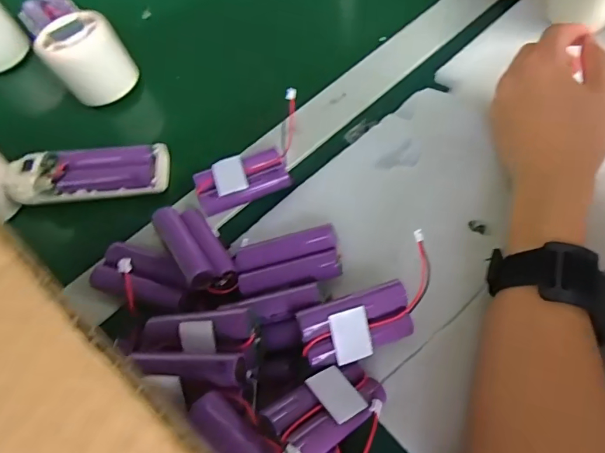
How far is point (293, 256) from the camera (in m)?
0.286
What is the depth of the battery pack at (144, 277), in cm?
30.5
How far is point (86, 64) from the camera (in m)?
0.353
